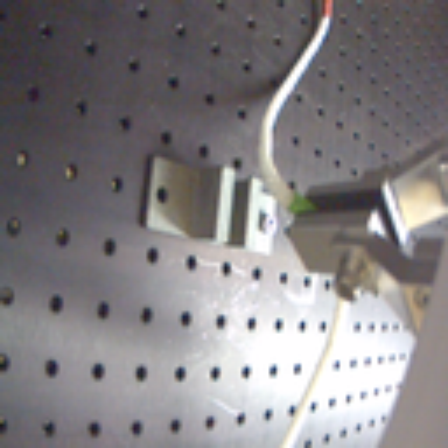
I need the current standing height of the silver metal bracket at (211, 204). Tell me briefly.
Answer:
It's 3.0 centimetres tall.
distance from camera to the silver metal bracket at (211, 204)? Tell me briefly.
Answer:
Close to 19.3 centimetres.
